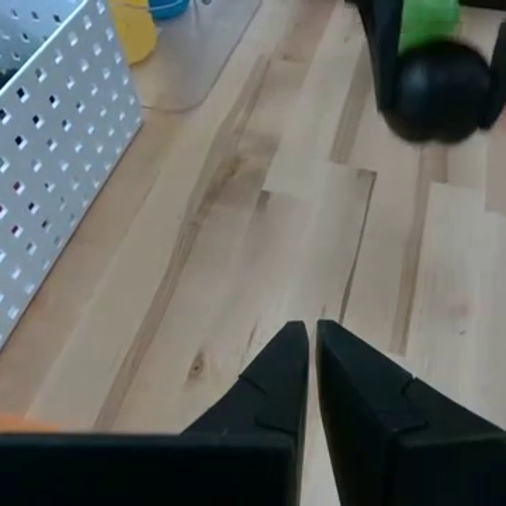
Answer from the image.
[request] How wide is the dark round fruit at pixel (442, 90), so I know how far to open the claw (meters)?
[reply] 0.05 m
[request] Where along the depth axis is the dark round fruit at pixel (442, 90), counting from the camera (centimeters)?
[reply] 22 cm
